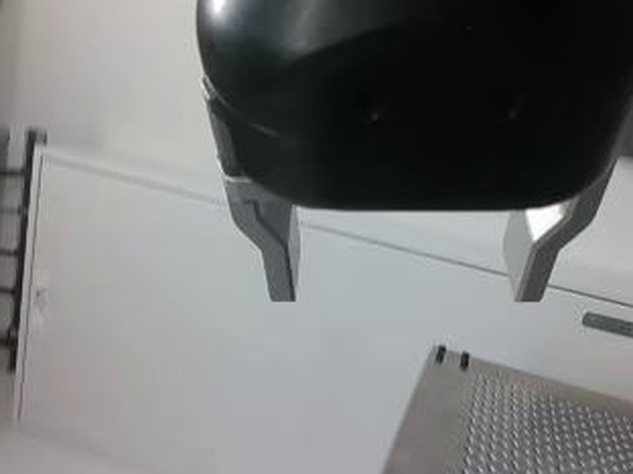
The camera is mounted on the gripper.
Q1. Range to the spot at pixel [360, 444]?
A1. It's roughly 1.33 m from the lens.

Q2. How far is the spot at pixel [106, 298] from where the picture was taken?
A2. It's about 1.46 m away.

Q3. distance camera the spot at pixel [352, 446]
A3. Roughly 1.34 m.

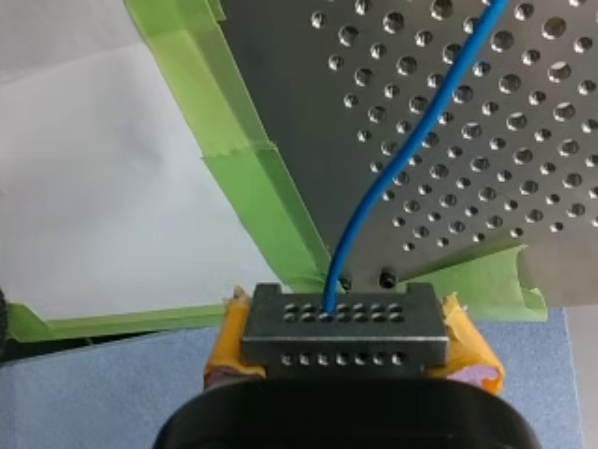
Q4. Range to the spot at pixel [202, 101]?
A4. It's roughly 0.29 m from the lens.

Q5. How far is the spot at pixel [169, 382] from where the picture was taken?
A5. It's about 0.48 m away.

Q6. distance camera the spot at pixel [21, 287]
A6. Roughly 0.47 m.

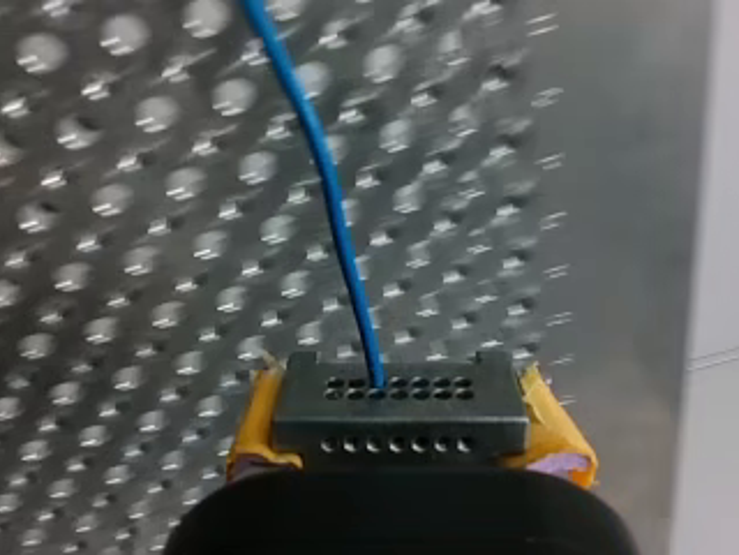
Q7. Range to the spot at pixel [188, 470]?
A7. It's roughly 0.25 m from the lens.

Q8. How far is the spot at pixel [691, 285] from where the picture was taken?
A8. It's about 0.24 m away.

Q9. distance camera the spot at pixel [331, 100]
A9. Roughly 0.19 m.

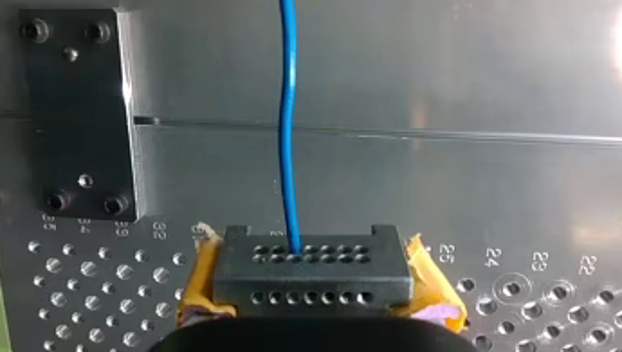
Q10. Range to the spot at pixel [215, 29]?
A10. It's roughly 0.24 m from the lens.

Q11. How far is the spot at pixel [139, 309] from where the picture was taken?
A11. It's about 0.29 m away.

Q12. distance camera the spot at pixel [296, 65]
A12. Roughly 0.24 m.

